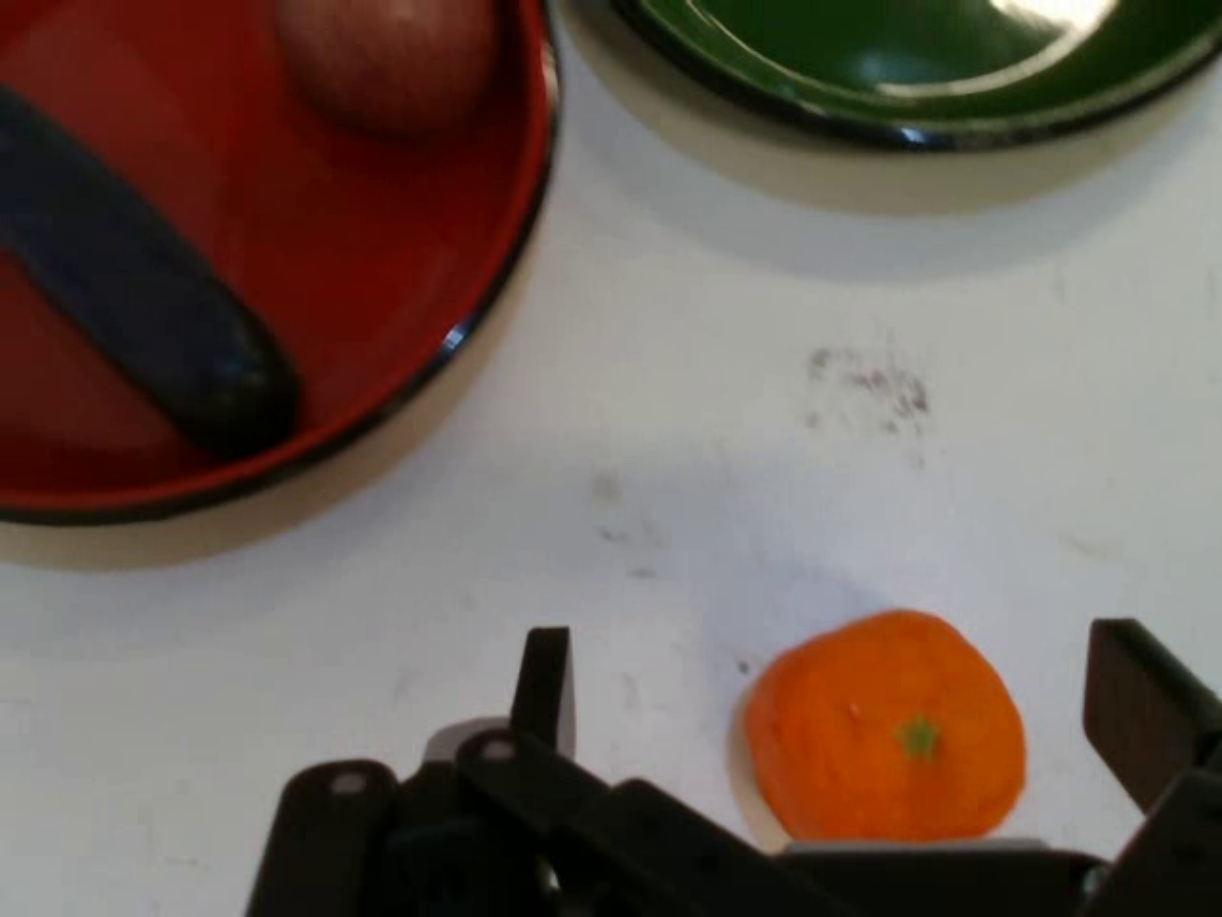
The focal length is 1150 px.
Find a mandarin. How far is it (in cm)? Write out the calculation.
Pixel: (888, 730)
Edge pixels: (744, 738), (1020, 717)
Apparent size = sqrt((1020 - 744)^2 + (738 - 717)^2) = 277 px
Physical size: about 6.2 cm
Distance from the camera = focal length * physical size / apparent size = 1150 * 6.2 / 277 = 25.7 cm
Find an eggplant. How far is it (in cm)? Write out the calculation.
Pixel: (144, 297)
Edge pixels: (74, 330), (174, 230)
Apparent size = sqrt((174 - 74)^2 + (330 - 230)^2) = 141 px
Physical size: about 3.5 cm
Distance from the camera = focal length * physical size / apparent size = 1150 * 3.5 / 141 = 28.5 cm
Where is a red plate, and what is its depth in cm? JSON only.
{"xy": [487, 304], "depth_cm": 29.5}
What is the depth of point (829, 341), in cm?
32.7
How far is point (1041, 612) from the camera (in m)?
0.303
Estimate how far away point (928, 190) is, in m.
0.339
